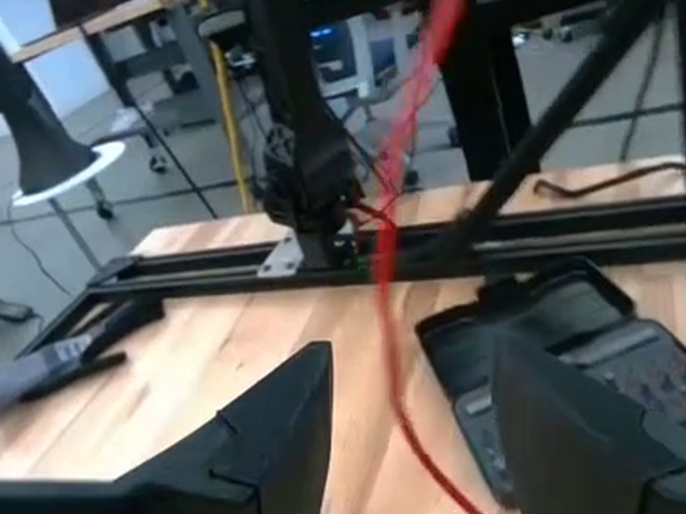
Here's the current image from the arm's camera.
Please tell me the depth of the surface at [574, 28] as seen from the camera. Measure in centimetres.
I'd say 330 centimetres.
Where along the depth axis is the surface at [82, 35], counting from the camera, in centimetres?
The camera is 289 centimetres from the surface at [82, 35].
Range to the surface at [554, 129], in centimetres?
Close to 45 centimetres.
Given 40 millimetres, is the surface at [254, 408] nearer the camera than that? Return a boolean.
False
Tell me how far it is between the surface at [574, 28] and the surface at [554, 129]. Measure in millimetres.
Close to 3314 millimetres.
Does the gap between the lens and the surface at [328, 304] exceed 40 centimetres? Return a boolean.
True
